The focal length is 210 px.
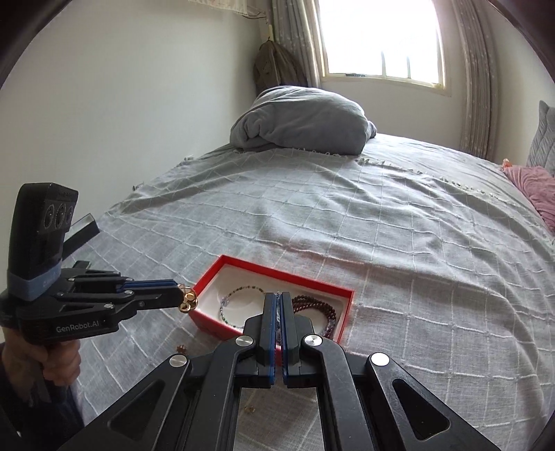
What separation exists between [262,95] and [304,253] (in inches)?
44.61

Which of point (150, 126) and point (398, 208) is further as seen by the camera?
point (150, 126)

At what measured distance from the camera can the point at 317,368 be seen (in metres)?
0.068

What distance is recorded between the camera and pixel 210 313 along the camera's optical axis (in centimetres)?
24.0

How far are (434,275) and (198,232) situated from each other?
0.452 m

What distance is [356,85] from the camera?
5.457 ft

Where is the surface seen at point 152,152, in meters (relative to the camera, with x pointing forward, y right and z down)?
(1.226, -0.898, -0.652)

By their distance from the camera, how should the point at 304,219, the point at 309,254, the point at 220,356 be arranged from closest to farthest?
the point at 220,356 < the point at 309,254 < the point at 304,219

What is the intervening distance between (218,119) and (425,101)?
205.4 centimetres

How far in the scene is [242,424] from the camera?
162 millimetres

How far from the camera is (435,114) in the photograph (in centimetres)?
142.3

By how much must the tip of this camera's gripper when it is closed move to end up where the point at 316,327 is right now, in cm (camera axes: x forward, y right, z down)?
(8.1, 3.9, 5.0)

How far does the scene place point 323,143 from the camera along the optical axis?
74.0 centimetres

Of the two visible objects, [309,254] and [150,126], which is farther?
[150,126]

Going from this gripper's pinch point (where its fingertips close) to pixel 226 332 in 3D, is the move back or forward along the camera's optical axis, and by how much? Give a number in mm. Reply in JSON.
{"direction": "forward", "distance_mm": 80}

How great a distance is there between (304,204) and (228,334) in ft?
1.117

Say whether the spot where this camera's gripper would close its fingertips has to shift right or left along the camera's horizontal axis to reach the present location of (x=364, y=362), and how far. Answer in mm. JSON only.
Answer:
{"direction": "right", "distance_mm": 32}

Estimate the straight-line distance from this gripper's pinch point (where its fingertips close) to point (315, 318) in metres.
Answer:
0.107

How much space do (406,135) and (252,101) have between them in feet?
5.450

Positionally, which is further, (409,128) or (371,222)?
(409,128)

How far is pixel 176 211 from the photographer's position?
53.4 centimetres

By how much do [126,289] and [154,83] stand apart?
64.51 inches

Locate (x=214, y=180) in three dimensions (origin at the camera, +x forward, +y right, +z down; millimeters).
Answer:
(622, -200, -198)

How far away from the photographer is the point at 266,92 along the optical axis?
1050mm

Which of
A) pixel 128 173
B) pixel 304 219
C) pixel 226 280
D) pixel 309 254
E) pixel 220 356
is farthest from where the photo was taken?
pixel 128 173

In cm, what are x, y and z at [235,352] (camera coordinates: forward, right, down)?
(7.1, -1.6, 4.1)

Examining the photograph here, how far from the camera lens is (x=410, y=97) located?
1468 mm
